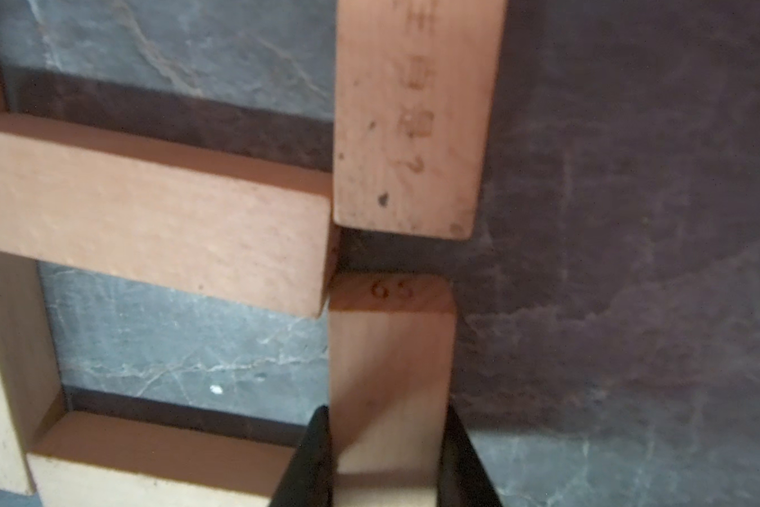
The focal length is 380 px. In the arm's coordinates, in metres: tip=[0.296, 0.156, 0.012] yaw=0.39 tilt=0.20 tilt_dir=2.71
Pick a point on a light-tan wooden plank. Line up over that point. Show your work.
Light-tan wooden plank: at (390, 347)
Where the gripper would land: (382, 432)
Gap right in the picture ≈ 0.003 m
Gap up in the picture ≈ 0.032 m
Picture right, in the arm's axes = (cos(yaw), sin(yaw)) = (cos(0.39), sin(0.39)) = (0.925, 0.380)
Picture up, in the arm's axes = (-sin(yaw), cos(yaw)) = (-0.380, 0.925)
Move = gap right × picture right + gap up × picture up = 0.003 × (0.925, 0.380) + 0.032 × (-0.380, 0.925) = (-0.009, 0.031) m
Goal = tip + move = (0.296, 0.156) + (-0.009, 0.031) = (0.287, 0.187) m
Distance to move = √((-0.009)² + 0.031²) = 0.032 m
Lined up before moving (within 0.02 m)? 0.032 ≥ 0.02, so no
